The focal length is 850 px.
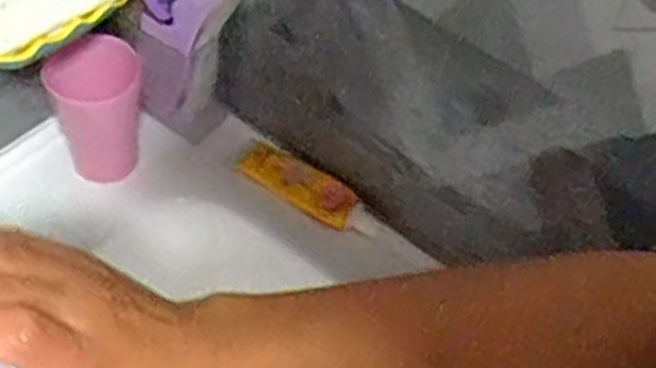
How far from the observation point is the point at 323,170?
0.684 meters

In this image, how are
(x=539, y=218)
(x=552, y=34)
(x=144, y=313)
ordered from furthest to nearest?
(x=539, y=218)
(x=552, y=34)
(x=144, y=313)

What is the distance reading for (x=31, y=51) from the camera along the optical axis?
0.522 m

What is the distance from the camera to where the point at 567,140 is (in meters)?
0.499

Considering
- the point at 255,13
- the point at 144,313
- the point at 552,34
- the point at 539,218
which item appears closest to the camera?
the point at 144,313

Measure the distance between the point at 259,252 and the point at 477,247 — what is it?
16.9 centimetres

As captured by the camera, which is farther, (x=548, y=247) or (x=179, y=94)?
(x=179, y=94)

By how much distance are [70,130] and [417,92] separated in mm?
256

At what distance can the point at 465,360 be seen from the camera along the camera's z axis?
37.1 centimetres

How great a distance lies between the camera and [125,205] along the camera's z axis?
66.6 cm

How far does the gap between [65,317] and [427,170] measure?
347mm

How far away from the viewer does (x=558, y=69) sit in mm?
474

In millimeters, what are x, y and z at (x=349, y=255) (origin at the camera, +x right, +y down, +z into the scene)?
(16, 55, 651)

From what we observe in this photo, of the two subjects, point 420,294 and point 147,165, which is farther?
point 147,165

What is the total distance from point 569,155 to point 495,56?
0.241 feet

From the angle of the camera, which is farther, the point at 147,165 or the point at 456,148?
the point at 147,165

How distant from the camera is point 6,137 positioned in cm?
64.2

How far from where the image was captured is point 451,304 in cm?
37.3

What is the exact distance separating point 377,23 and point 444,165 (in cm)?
11.1

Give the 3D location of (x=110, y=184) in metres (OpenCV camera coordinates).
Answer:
(-0.172, 0.000, 0.663)

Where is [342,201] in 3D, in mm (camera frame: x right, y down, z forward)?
(12, 14, 665)

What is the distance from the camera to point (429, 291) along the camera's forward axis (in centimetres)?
37.5

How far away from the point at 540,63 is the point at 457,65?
0.060 metres
